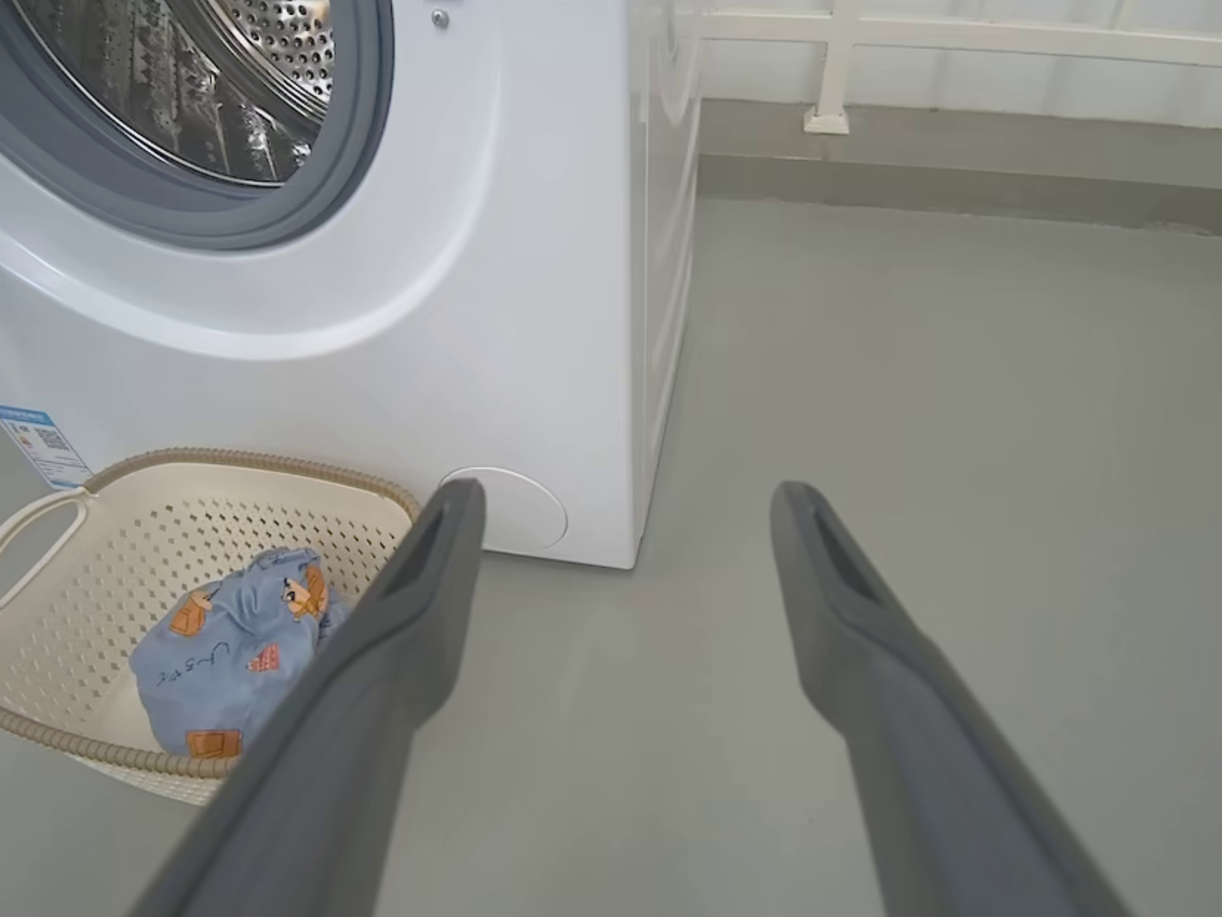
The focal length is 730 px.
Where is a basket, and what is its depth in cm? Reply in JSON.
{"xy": [184, 508], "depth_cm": 60.5}
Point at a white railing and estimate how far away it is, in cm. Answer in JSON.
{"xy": [841, 27], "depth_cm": 111.4}
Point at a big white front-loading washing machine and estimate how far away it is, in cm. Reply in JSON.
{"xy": [262, 101], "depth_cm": 63.0}
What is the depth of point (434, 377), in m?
0.508
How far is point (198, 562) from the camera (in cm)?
63.2
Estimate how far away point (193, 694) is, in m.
0.466
